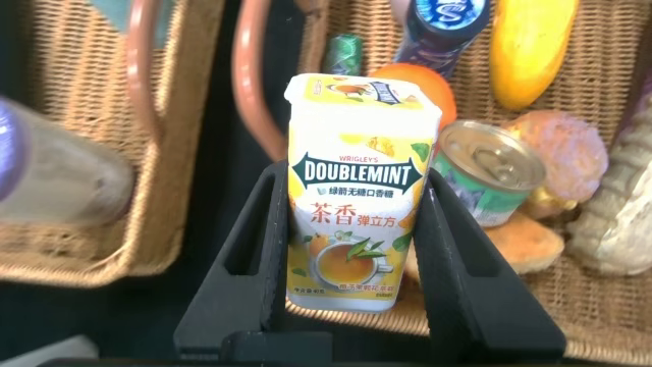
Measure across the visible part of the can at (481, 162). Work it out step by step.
Actual size ≈ 6.4 cm
Edges: (446, 127), (522, 202)
Apparent size = √((522 - 446)² + (202 - 127)²) = 107 px
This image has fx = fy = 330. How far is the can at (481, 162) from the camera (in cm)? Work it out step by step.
Distance = focal length · actual size / apparent size = 330 · 6.4 / 107 = 19.7 cm
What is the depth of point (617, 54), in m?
0.29
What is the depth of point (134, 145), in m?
0.29
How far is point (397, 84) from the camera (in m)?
0.11
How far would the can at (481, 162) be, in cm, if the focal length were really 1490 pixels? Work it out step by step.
Distance = focal length · actual size / apparent size = 1490 · 6.4 / 107 = 89.1 cm
